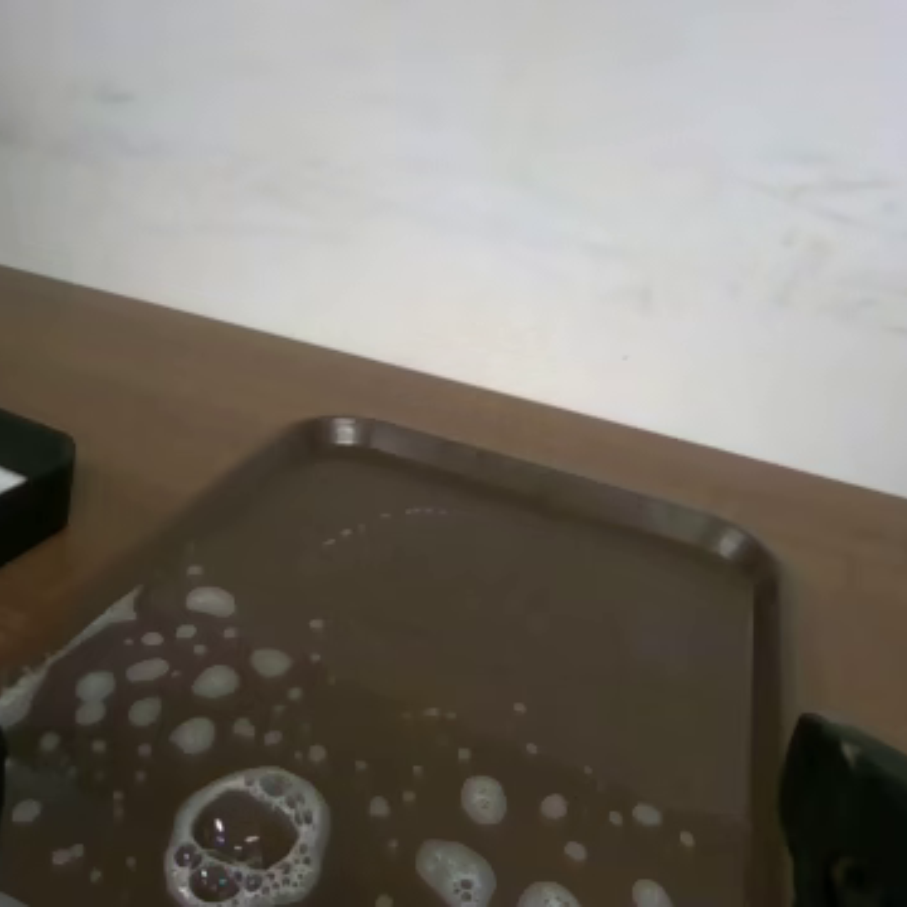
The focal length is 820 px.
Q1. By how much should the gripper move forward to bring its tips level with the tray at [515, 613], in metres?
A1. 0.263 metres.

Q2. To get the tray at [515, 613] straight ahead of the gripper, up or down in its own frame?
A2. Down.

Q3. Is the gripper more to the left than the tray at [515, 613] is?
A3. Yes.

